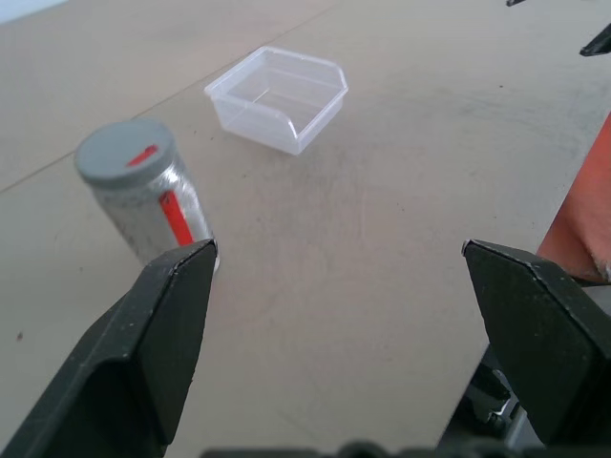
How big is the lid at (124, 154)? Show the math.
Physical size ~ 4.8 cm
Edge pixels: (75, 163), (174, 145)
Size in the image = sqrt((174 - 75)**2 + (163 - 145)**2) = 101 px
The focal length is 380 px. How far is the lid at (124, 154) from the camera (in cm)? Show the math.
Distance from the camera = focal length * physical size / size in the image = 380 * 4.8 / 101 = 18.1 cm
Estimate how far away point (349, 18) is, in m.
0.515
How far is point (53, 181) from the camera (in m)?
0.328
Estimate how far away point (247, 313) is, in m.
0.242
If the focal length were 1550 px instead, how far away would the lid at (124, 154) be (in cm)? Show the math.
Distance from the camera = focal length * physical size / size in the image = 1550 * 4.8 / 101 = 73.7 cm
